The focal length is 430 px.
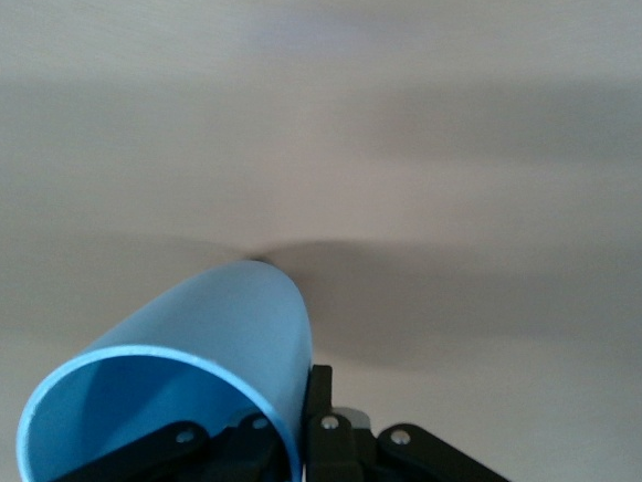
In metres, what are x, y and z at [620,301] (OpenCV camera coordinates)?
(0.150, 0.030, 0.208)

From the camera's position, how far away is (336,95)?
18.6 cm

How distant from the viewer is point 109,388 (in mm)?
154

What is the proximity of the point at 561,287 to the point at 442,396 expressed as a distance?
0.090m

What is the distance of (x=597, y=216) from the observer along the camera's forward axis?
0.631 feet

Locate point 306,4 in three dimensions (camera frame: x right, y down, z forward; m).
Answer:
(-0.006, -0.096, 0.173)

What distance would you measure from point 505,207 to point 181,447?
0.538ft

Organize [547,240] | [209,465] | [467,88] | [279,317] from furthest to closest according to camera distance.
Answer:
[547,240], [467,88], [279,317], [209,465]

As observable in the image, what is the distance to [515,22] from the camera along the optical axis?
166 mm

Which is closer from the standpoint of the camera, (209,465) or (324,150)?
(209,465)

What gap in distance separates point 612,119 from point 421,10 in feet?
0.307

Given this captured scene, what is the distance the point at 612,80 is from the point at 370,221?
0.386ft

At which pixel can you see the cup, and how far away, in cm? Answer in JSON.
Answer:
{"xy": [201, 350], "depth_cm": 11.2}

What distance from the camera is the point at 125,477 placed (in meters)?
0.097

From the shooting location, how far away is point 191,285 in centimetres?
16.2

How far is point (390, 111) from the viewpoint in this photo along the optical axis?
185mm

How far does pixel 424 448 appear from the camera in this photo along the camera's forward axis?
105mm

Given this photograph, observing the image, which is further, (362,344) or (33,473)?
(362,344)
